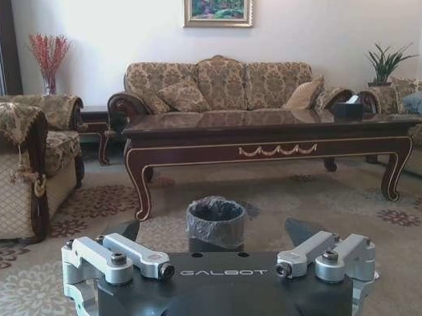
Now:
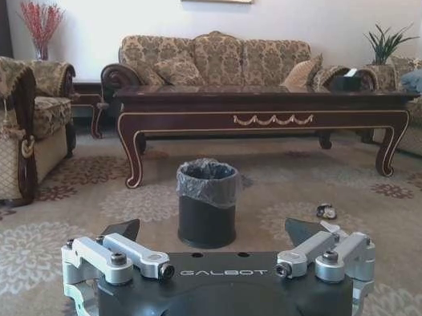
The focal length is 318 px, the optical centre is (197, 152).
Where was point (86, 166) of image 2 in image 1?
[95, 197]
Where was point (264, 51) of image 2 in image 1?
[266, 74]
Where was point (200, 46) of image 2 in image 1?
[204, 71]
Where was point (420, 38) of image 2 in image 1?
[420, 55]
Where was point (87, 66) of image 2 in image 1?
[93, 93]
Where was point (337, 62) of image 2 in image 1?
[338, 81]
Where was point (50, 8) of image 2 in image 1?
[57, 39]
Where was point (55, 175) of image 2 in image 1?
[66, 207]
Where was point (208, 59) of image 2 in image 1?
[211, 83]
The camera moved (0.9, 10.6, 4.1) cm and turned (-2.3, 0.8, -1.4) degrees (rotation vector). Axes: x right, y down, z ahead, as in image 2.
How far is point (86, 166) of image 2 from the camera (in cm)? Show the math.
Same point in image 1: (95, 197)
Lens distortion: small
Corrected for the turn = (95, 197) rotated by (2.3, -0.8, 1.4) degrees = (90, 182)
Parallax in y = 182 - 166 = 16 px
Pixels from centre = 182 - 152 = 30 px
Depth = (focal length · move down - pixels from centre · move ahead) / parallax = (318 · 10.6 - 30 · 4.1) / 16 = (3370.8 - 123) / 16 = 3247.8 / 16 = 203.0 cm
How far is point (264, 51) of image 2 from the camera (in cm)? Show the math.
Same point in image 1: (266, 74)
Lens distortion: small
Corrected for the turn = (266, 74) rotated by (2.3, -0.8, 1.4) degrees = (264, 62)
Parallax in y = 62 - 51 = 11 px
Pixels from centre = 62 - 152 = -90 px
Depth = (focal length · move down - pixels from centre · move ahead) / parallax = (318 · 10.6 - (-90) · 4.1) / 11 = (3370.8 - (-369)) / 11 = 3739.8 / 11 = 340.0 cm
